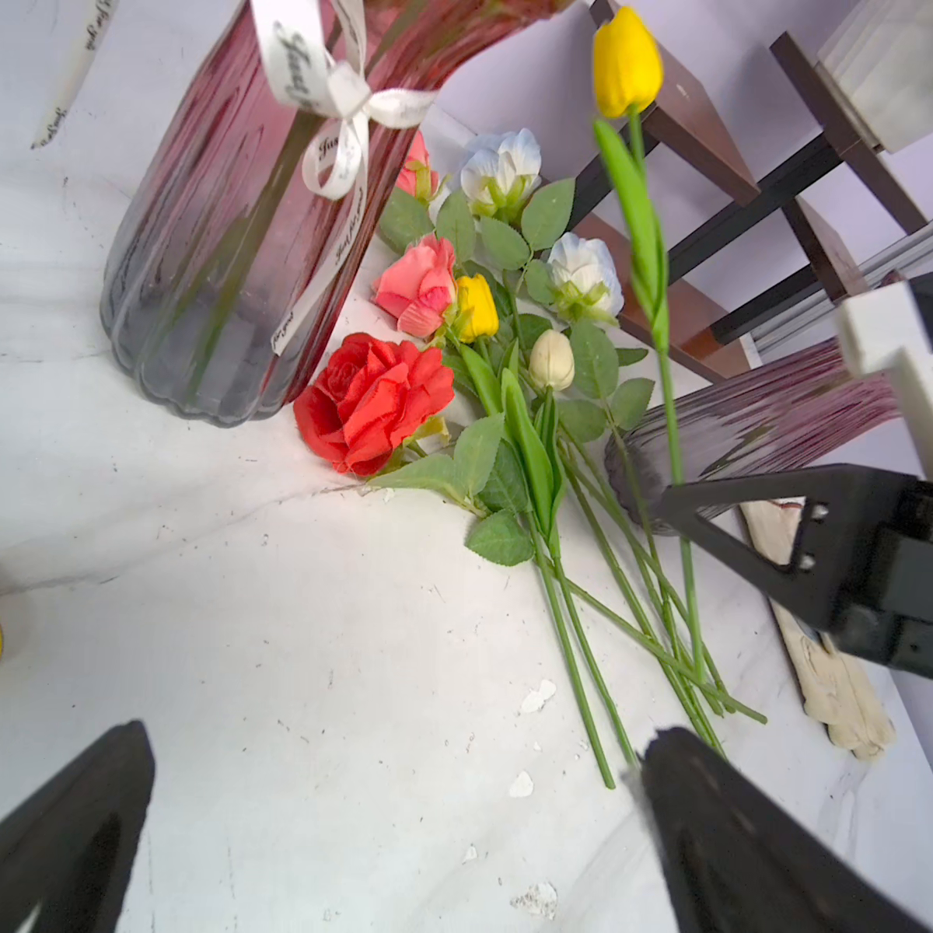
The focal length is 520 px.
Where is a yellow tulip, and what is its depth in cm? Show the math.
Pixel: (473, 293)
Edge pixels: (476, 275), (478, 337)
Size in the image = sqrt((478 - 476)^2 + (337 - 275)^2) = 62 px
Physical size: about 4.2 cm
Depth = focal length * physical size / size in the image = 520 * 4.2 / 62 = 35.2 cm
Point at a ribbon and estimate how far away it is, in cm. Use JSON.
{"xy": [312, 82], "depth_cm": 8.6}
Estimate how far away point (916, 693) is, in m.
0.618
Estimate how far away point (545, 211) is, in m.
0.458
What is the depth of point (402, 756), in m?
0.251
